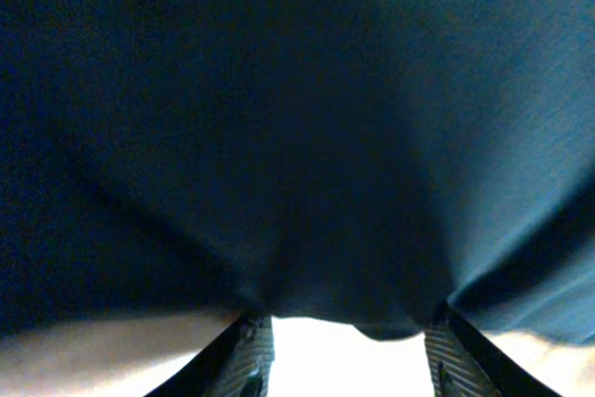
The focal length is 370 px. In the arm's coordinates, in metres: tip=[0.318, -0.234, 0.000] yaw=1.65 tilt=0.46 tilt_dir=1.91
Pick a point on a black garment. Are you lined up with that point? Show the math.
Black garment: pixel (339, 157)
Going straight down, the gripper lands at: (332, 302)
Error right in the image ≈ 0.001 m
Error up in the image ≈ 0.042 m
Image right, in the arm's axes = (cos(yaw), sin(yaw)) = (cos(1.65), sin(1.65)) = (-0.079, 0.997)
Image up, in the arm's axes = (-sin(yaw), cos(yaw)) = (-0.997, -0.079)
Move = error right × image right + error up × image up = 0.001 × (-0.079, 0.997) + 0.042 × (-0.997, -0.079) = (-0.042, -0.002) m
Target = tip + move = (0.318, -0.234) + (-0.042, -0.002) = (0.276, -0.236) m
Distance to move = √((-0.042)² + (-0.002)²) = 0.042 m
Lined up (within 0.02 m)? 0.042 ≥ 0.02, so no
